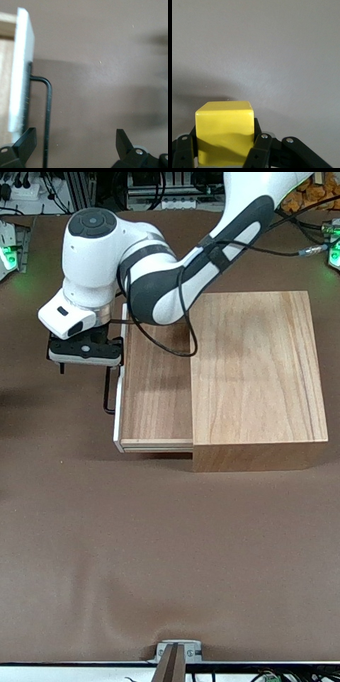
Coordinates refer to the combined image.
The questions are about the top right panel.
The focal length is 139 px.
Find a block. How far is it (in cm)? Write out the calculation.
Location: (224, 131)
Edge pixels: (196, 134), (254, 133)
Span in pixels = √((254 - 196)² + (134 - 133)²) = 58 px
Actual span ≈ 4.9 cm
Depth = focal length × actual span / span in pixels = 139 × 4.9 / 58 = 11.7 cm
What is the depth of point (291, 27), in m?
0.227
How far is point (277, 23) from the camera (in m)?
0.225
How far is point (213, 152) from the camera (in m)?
0.114
